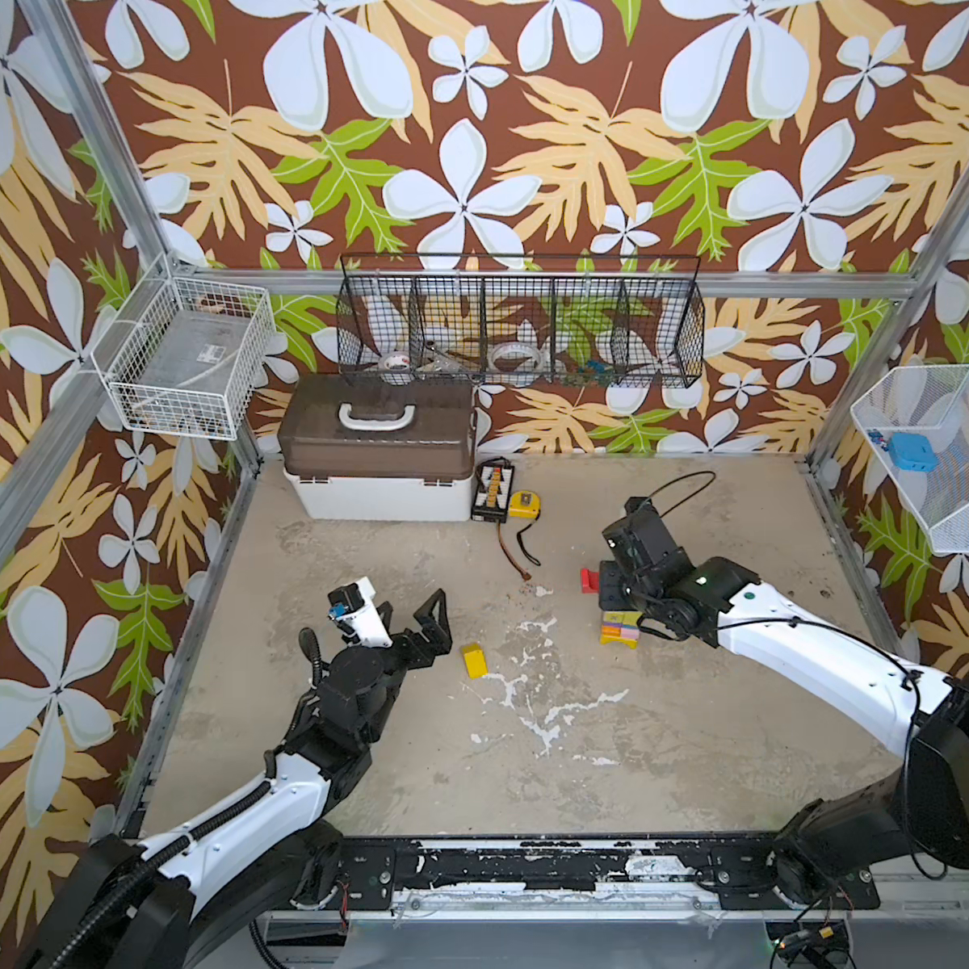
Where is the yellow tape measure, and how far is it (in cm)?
(524, 503), 112.9 cm
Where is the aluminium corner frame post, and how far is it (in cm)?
(958, 237), 87.5 cm
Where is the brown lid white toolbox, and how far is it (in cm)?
(365, 449), 97.3 cm
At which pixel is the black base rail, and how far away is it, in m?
(509, 874), 0.764 m
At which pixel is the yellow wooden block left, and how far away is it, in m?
(475, 656), 0.932 m
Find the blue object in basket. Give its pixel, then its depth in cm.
(910, 450), 87.1 cm
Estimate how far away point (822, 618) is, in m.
1.002
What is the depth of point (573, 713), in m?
0.894
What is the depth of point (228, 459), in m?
1.192
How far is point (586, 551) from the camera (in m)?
1.084
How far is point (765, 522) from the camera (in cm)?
113.4
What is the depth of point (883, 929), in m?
0.729
